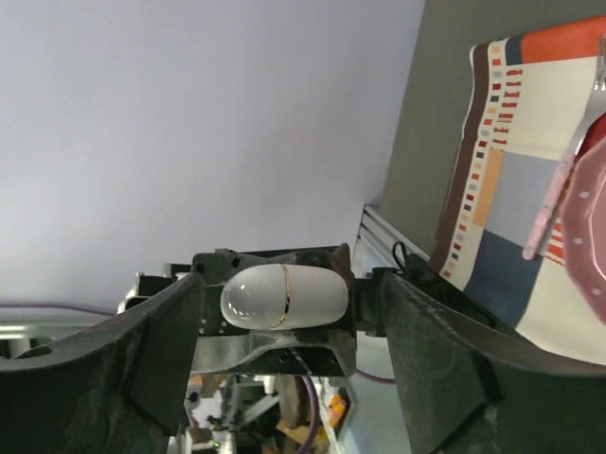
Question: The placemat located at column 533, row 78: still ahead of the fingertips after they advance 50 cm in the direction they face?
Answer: nope

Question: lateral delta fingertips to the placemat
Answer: Something like 25.7 cm to the right.

